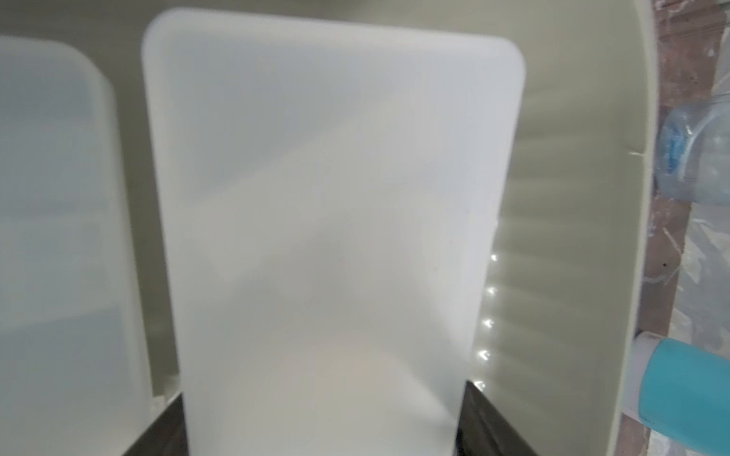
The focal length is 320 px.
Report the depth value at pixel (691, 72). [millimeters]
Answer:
about 340 mm
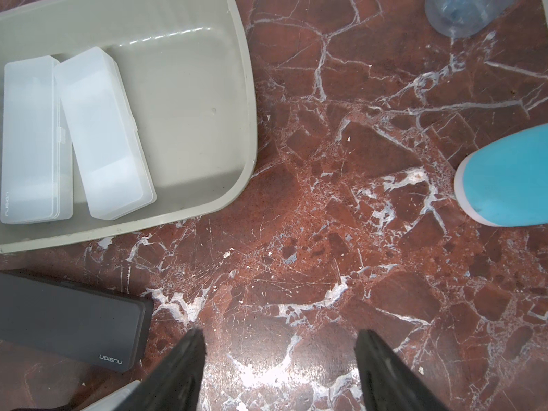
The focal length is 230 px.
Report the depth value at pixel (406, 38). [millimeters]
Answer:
about 283 mm
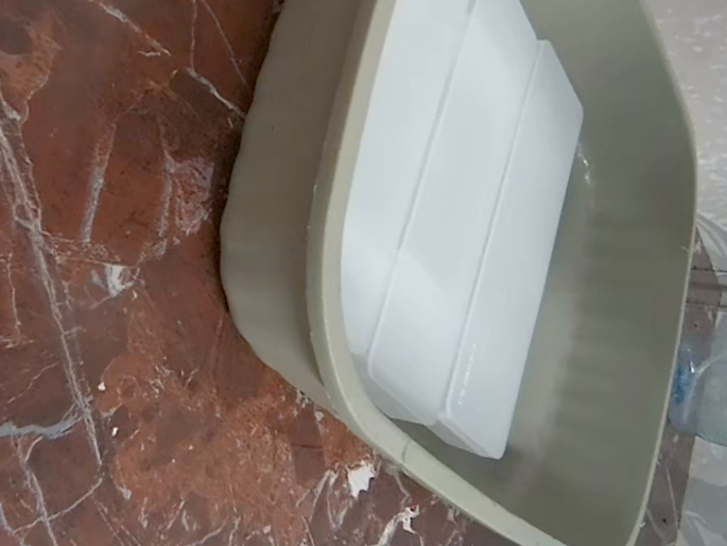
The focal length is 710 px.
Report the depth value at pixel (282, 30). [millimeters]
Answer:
about 256 mm
